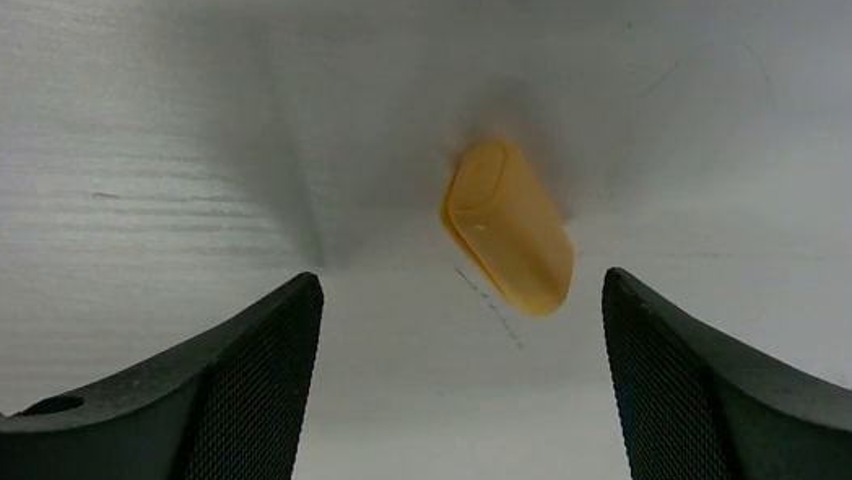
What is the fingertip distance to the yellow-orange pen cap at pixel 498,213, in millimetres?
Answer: approx. 28 millimetres
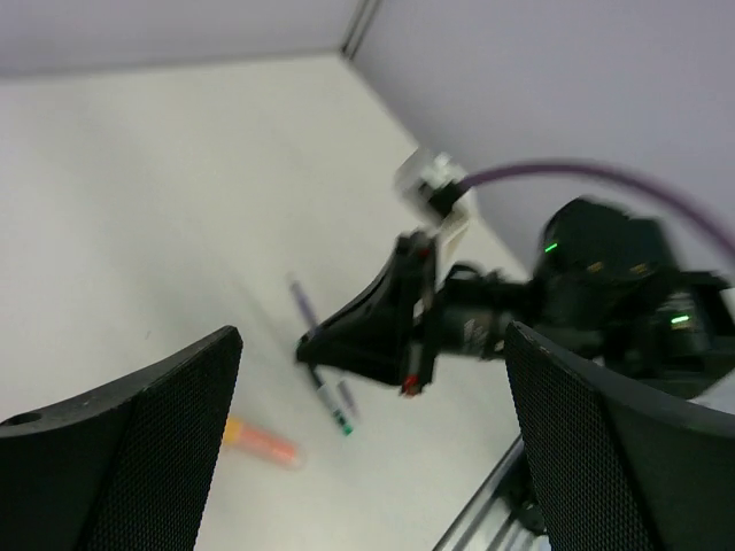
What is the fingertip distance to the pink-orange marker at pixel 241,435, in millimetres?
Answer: approx. 323 millimetres
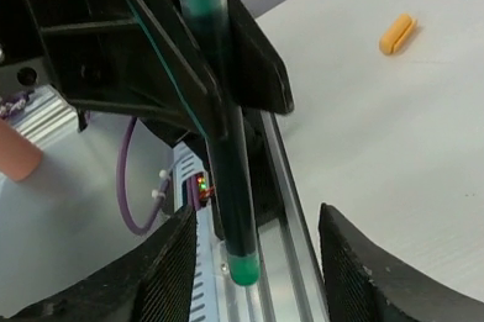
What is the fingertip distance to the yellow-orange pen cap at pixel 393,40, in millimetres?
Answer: approx. 379 millimetres
